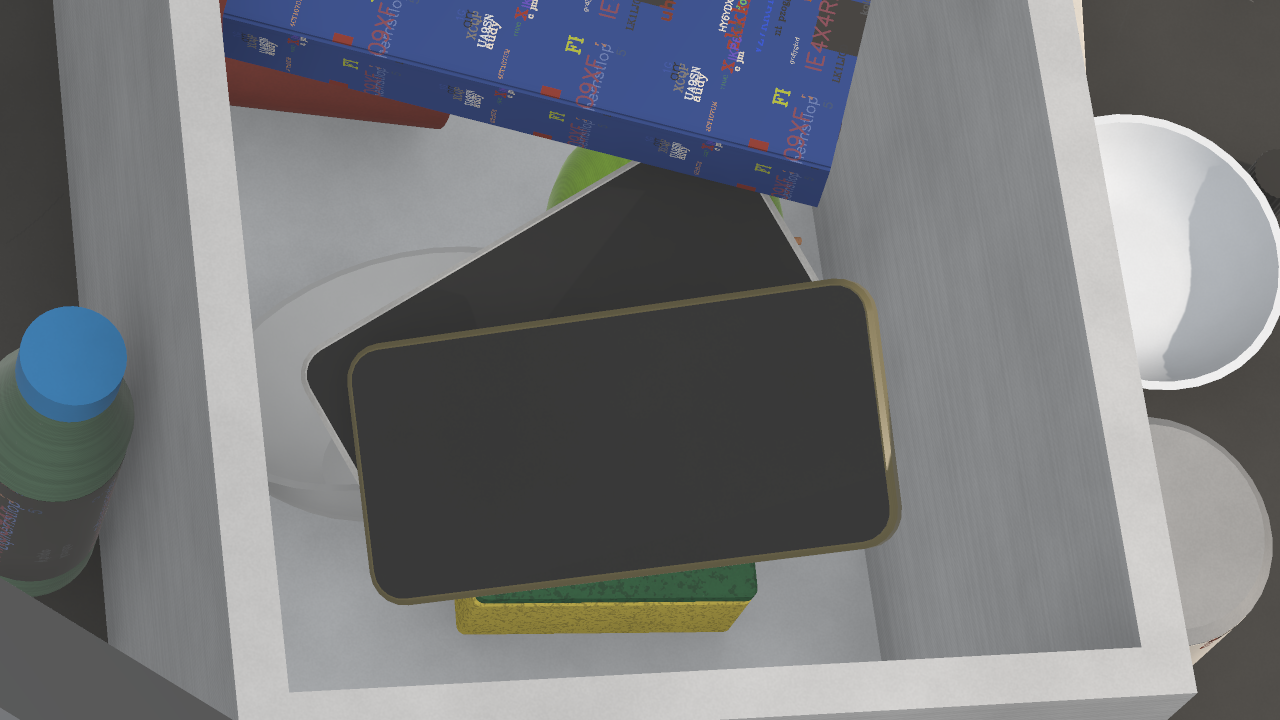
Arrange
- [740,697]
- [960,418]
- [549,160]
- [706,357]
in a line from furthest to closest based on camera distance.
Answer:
[549,160]
[960,418]
[706,357]
[740,697]

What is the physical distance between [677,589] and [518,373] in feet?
0.422

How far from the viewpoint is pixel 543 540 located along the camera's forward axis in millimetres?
1226

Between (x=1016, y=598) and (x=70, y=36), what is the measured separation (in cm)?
35.5

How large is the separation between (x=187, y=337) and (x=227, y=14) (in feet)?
0.374

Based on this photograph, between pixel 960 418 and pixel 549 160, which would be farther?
pixel 549 160

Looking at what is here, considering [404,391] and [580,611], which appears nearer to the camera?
[404,391]

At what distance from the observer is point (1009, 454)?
1253 millimetres

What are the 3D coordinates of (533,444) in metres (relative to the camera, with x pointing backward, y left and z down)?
(-1.227, 0.030, 0.024)

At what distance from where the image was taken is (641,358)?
1219mm

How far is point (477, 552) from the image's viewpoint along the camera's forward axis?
4.040 feet

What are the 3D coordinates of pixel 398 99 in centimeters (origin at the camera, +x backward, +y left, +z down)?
(-124.3, 7.0, -7.5)

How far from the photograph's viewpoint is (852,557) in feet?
4.551

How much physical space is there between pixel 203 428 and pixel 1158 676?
26.4cm

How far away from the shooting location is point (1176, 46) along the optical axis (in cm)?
149.2

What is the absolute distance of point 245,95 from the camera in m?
1.358

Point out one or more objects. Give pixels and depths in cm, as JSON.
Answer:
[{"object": "phone", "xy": [625, 443], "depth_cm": 121.9}]

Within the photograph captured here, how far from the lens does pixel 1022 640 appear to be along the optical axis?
4.092 feet
